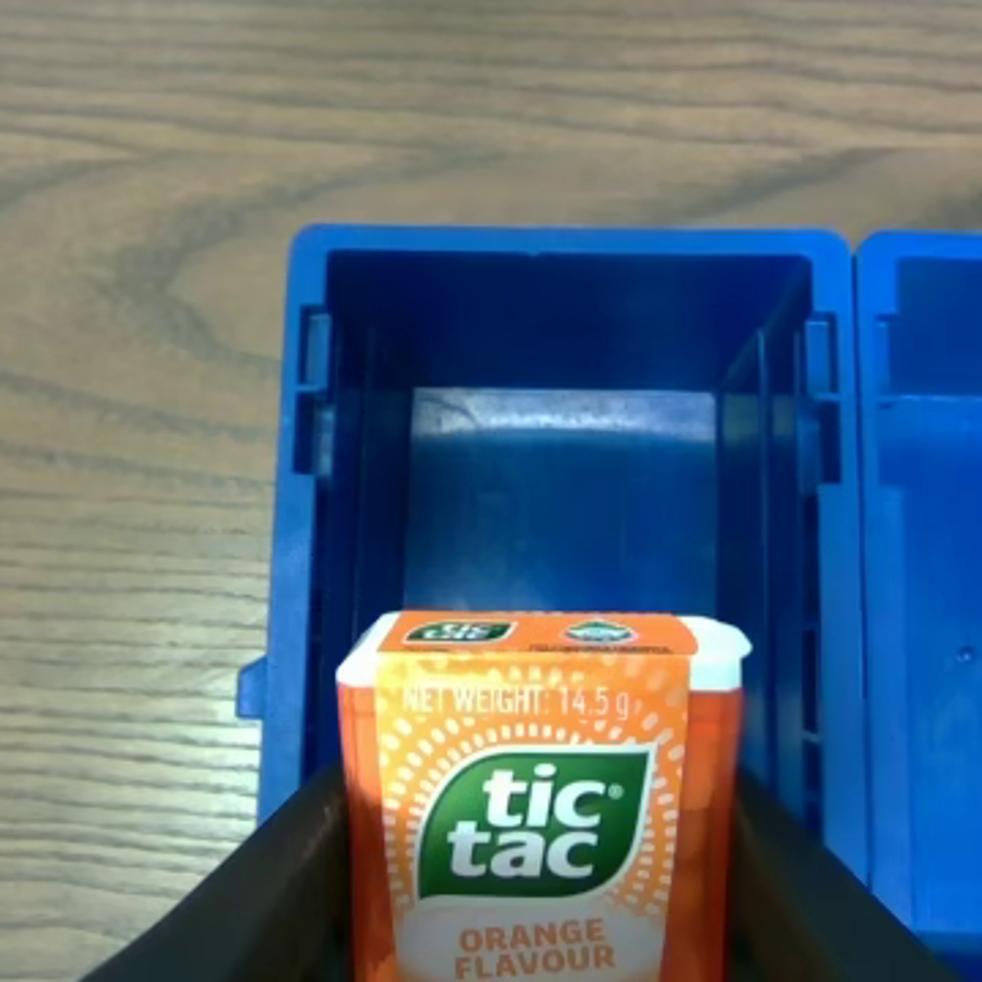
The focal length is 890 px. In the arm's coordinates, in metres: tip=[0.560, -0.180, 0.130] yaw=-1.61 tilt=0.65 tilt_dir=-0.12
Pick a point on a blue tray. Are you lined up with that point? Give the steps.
Blue tray: at (568, 252)
Going straight down, the gripper lands at: (523, 820)
Error right in the image ≈ 0.006 m
Error up in the image ≈ 0.087 m
Image right, in the arm's axes = (cos(yaw), sin(yaw)) = (cos(-1.61), sin(-1.61)) = (-0.039, -0.999)
Image up, in the arm's axes = (-sin(yaw), cos(yaw)) = (0.999, -0.039)
Move = error right · image right + error up · image up = 0.006 · (-0.039, -0.999) + 0.087 · (0.999, -0.039) = (0.087, -0.009) m
New position = tip + move = (0.560, -0.180) + (0.087, -0.009) = (0.647, -0.189) m
Distance to move = √(0.087² + (-0.009)²) = 0.087 m
Lined up (within 0.02 m)? 0.087 ≥ 0.02, so no
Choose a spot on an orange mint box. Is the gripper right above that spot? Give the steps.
Orange mint box: at (541, 792)
Going straight down, the gripper lands at: (523, 820)
Error right in the image ≈ 0.002 m
Error up in the image ≈ 0.006 m
Image right, in the arm's axes = (cos(yaw), sin(yaw)) = (cos(-1.61), sin(-1.61)) = (-0.039, -0.999)
Image up, in the arm's axes = (-sin(yaw), cos(yaw)) = (0.999, -0.039)
Move = error right · image right + error up · image up = 0.002 · (-0.039, -0.999) + 0.006 · (0.999, -0.039) = (0.006, -0.002) m
New position = tip + move = (0.560, -0.180) + (0.006, -0.002) = (0.566, -0.182) m
Distance to move = √(0.006² + (-0.002)²) = 0.006 m
Lined up (within 0.02 m)? 0.006 < 0.02, so yes
